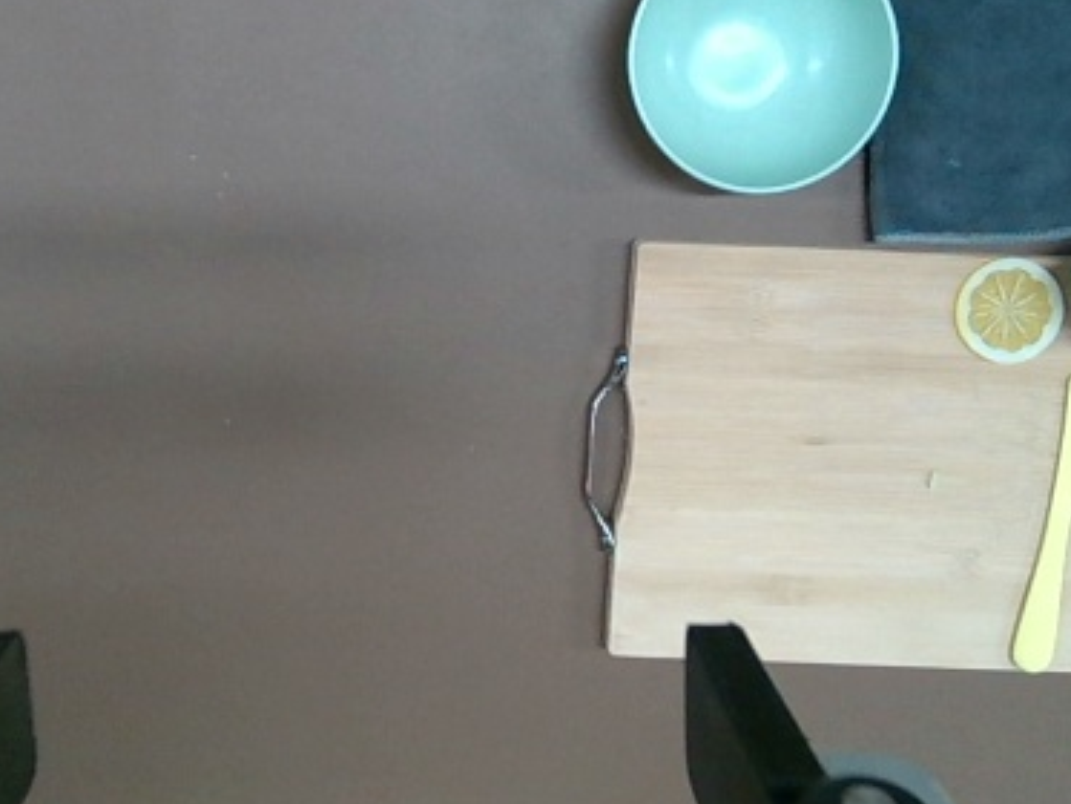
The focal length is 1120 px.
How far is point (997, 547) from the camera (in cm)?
62.0
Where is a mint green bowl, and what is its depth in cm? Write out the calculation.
Pixel: (762, 55)
Opposite edges: (630, 55), (897, 55)
Apparent span = 897 - 630 = 267 px
True span ≈ 13.1 cm
Distance from the camera = focal length · true span / apparent span = 1120 · 13.1 / 267 = 55.0 cm
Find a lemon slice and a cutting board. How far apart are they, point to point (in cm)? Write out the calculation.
Lemon slice: pixel (1012, 305), depth ≈ 59.9 cm
Cutting board: pixel (839, 478), depth ≈ 61.4 cm
Offset in the image plane ≈ 13.1 cm
Depth offset = 61.4 - 59.9 = 1.5 cm
Straight-line distance = √(offset in the image plane² + depth offset²) = √(13.1² + 1.5²) = 13.2 cm
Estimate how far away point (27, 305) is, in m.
0.607
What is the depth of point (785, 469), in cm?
61.3
